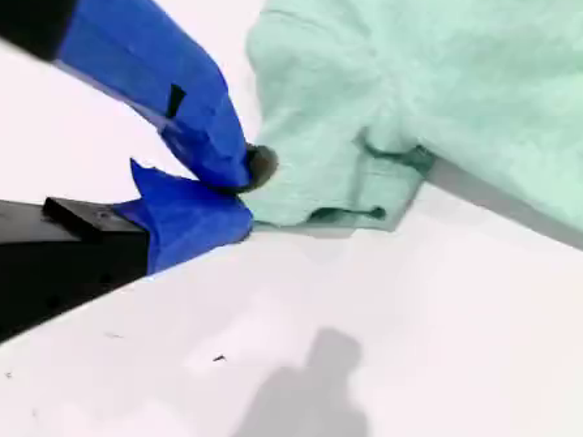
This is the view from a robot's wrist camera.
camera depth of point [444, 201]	0.159 m
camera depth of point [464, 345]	0.136 m
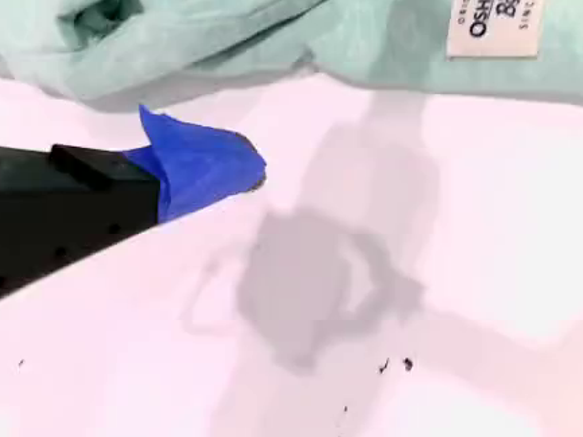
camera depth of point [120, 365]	0.193 m
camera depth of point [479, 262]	0.118 m
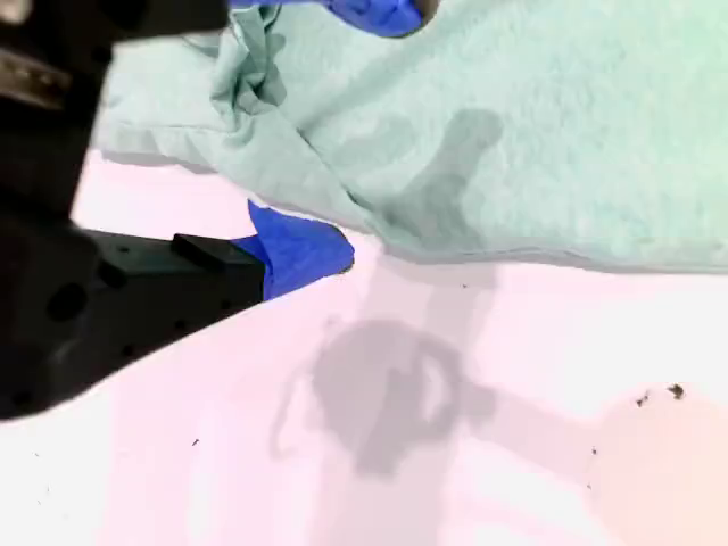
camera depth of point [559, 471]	0.104 m
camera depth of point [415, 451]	0.127 m
